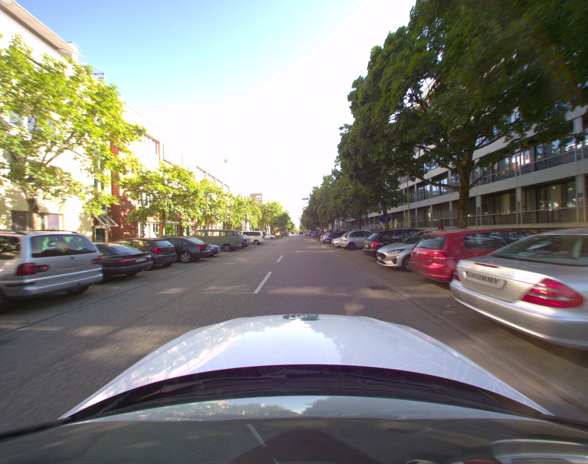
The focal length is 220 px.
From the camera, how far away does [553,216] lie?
1522cm

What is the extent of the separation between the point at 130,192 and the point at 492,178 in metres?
34.6

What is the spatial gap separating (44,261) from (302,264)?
804cm

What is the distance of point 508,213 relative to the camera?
20244mm

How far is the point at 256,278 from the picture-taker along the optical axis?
738cm

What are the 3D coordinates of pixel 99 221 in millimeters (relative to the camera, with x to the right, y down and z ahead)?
(-19660, -908, 21722)

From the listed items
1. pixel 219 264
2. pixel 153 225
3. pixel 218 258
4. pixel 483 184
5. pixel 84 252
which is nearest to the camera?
pixel 84 252

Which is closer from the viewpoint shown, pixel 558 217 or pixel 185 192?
pixel 558 217

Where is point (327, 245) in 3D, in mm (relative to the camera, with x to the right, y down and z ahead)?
(3105, 1541, 23334)

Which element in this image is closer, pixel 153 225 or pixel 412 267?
pixel 412 267

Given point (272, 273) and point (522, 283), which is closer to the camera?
point (522, 283)

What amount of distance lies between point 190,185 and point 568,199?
2903cm

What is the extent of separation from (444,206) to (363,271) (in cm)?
2613

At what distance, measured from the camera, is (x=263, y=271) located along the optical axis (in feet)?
28.9

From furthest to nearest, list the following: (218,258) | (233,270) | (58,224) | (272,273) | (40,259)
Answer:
(58,224), (218,258), (233,270), (272,273), (40,259)

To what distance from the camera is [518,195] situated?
1752cm

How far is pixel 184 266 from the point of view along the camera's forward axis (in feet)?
36.5

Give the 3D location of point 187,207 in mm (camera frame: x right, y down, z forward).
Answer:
(-12533, -2577, 24933)

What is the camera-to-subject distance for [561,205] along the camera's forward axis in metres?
15.7

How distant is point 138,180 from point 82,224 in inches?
216

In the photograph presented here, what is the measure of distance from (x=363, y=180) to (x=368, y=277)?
10.2 meters

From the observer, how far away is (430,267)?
208 inches

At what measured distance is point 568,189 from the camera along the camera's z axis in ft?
50.2
